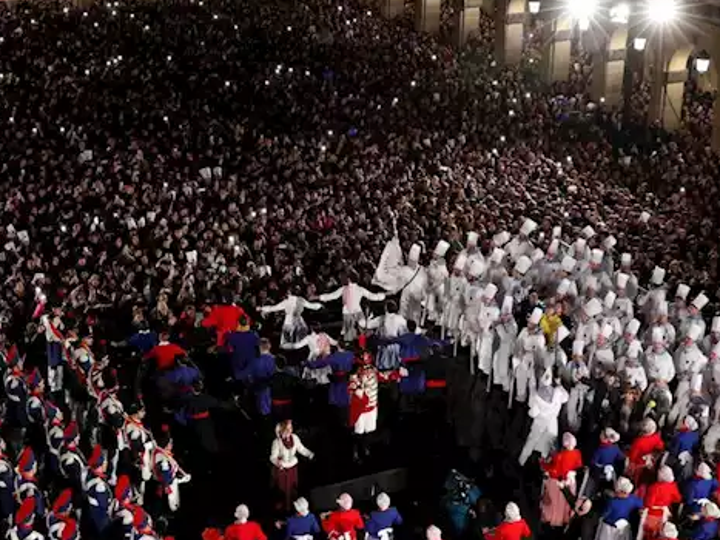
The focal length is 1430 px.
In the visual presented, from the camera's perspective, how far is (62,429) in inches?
646

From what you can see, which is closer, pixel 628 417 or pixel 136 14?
pixel 628 417

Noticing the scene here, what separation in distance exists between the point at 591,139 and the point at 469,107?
110 inches

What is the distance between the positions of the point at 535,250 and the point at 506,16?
17722 millimetres

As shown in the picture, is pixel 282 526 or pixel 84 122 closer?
pixel 282 526

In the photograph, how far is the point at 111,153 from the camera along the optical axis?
26.4 m

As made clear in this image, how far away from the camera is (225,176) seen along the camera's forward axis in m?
25.9

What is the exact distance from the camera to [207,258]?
21945 millimetres

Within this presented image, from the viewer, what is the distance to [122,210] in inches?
928

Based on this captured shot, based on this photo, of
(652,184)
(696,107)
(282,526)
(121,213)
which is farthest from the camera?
(696,107)

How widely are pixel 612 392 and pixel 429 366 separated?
2967 millimetres

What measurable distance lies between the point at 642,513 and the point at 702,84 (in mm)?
21692

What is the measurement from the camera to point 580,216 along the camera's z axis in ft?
83.1

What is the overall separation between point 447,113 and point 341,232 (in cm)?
782

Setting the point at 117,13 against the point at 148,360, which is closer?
the point at 148,360

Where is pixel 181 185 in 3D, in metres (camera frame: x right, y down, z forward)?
(-3.13, -1.47, 24.79)

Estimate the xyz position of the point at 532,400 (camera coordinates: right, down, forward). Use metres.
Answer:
(2.11, 1.61, 18.00)

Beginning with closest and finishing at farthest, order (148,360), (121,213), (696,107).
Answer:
(148,360), (121,213), (696,107)

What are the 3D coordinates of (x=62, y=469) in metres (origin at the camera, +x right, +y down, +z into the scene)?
(-3.48, 2.34, 16.41)

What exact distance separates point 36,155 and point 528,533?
1405 centimetres

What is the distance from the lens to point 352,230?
24020mm

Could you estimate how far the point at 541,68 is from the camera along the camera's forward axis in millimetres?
37723

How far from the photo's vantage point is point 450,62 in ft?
123
